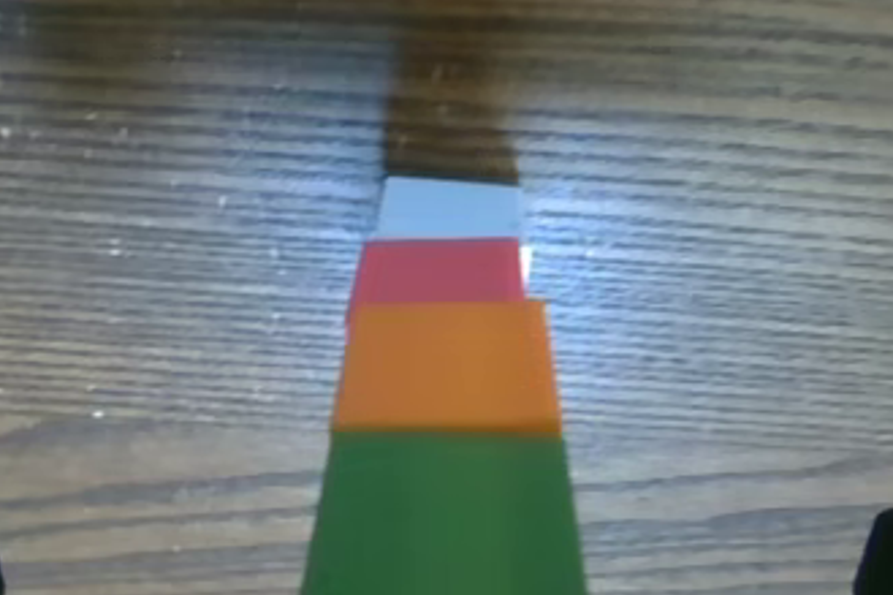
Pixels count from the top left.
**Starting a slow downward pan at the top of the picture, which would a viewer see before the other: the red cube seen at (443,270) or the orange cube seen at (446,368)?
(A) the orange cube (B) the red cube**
(B)

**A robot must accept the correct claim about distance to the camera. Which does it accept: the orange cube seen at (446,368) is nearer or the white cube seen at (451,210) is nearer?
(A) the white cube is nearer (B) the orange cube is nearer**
(B)

